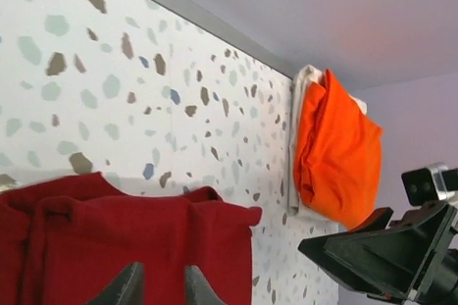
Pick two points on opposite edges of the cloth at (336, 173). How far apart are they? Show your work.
Actual size ≈ 19.4 cm
Opposite edges: (331, 219), (346, 92)
Apparent size = sqrt((346 - 331)^2 + (219 - 92)^2) = 128 px
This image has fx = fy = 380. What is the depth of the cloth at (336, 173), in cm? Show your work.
Distance = focal length * actual size / apparent size = 380 * 19.4 / 128 = 57.6 cm
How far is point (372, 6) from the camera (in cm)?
41.2
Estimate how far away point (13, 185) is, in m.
0.238
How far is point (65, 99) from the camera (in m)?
0.267
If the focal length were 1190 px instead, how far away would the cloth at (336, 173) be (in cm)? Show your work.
Distance = focal length * actual size / apparent size = 1190 * 19.4 / 128 = 180.4 cm
